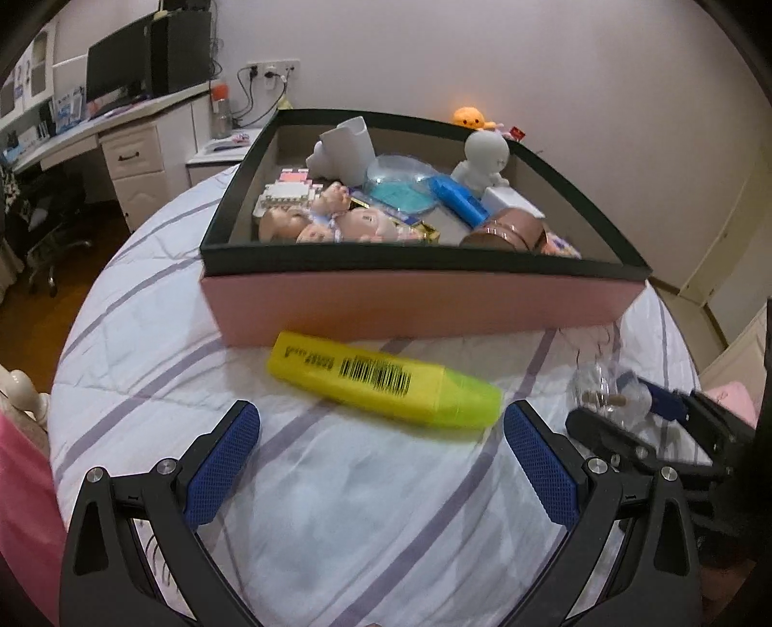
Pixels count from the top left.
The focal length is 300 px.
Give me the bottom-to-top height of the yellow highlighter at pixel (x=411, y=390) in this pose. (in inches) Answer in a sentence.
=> It's 0.6 inches tall.
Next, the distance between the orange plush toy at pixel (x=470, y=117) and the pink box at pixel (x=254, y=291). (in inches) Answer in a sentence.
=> I get 47.9 inches.
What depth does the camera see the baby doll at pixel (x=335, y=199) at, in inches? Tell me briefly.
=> 5.1 inches or so.
